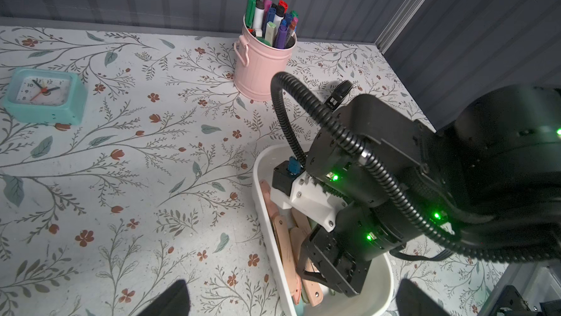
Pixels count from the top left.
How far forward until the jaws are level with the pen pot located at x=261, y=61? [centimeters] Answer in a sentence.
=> The approach-axis offset between the TCP and the pen pot located at x=261, y=61 is 33.4 centimeters.
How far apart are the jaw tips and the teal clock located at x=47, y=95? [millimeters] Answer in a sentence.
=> From the end effector fingertips to the teal clock located at x=47, y=95 it is 381 millimeters.
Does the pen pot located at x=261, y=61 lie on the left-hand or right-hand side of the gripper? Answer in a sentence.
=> To grasp the pen pot located at x=261, y=61, the jaws have to slide left.
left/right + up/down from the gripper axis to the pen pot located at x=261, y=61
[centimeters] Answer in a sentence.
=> The in-plane displacement from the gripper axis to the pen pot located at x=261, y=61 amounts to 5.1 centimeters left and 7.9 centimeters up.
